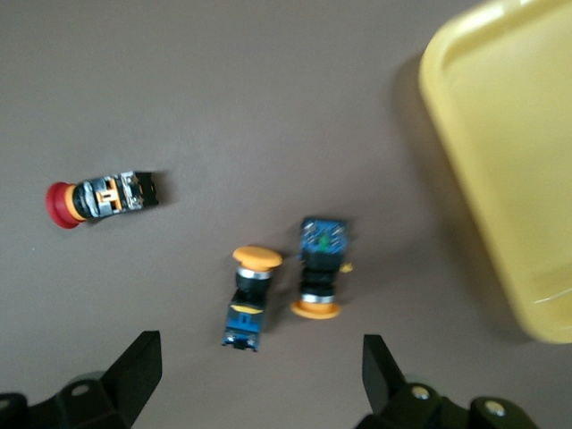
**Question:** For the next grasp on the yellow tray at pixel [509, 152], shift left or shift right? Answer in a sentence.
**Answer:** Compared with the jaws, the yellow tray at pixel [509, 152] is off to the right.

**Question:** How far does the hand need to go straight ahead to be even with the yellow tray at pixel [509, 152]? Answer in a sentence.
**Answer:** Along the gripper's pointing direction, the yellow tray at pixel [509, 152] lies ahead of the fingertips by 0.127 metres.

